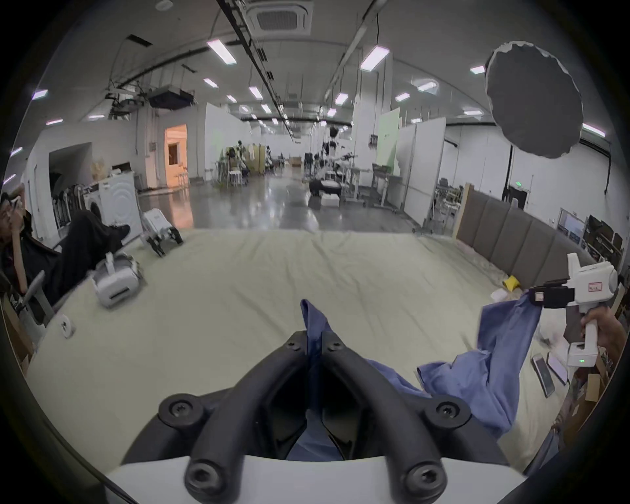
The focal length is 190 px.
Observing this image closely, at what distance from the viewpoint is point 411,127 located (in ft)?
8.854

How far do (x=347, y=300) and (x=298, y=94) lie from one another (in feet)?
25.639

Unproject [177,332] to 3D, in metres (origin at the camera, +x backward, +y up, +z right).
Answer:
(-0.331, -0.187, -0.323)

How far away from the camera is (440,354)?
334mm

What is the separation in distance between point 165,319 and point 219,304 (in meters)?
0.154

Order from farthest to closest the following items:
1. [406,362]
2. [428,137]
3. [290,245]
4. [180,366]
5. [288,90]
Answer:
[288,90], [428,137], [290,245], [406,362], [180,366]

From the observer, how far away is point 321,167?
404.2 centimetres

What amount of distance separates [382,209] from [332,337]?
3.844m

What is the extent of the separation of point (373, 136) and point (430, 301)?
5.867 metres

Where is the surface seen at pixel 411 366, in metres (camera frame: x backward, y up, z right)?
(-0.316, -0.243, 0.206)

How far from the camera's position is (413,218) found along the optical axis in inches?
113.39

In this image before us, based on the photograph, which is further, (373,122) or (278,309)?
(373,122)

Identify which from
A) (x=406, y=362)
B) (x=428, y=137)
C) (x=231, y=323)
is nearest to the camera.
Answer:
(x=406, y=362)

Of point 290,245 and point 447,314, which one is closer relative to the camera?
point 447,314

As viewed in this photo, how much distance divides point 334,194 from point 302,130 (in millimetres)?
4122

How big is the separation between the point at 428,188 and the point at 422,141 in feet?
2.888

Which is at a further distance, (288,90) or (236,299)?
(288,90)

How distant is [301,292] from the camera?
51.3 centimetres

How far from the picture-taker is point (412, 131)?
2.704 metres

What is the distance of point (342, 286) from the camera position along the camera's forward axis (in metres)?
0.555

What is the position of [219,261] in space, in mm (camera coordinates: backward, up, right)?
(-619, -31, -349)

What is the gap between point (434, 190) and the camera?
2.258m

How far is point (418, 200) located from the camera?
274.4 centimetres
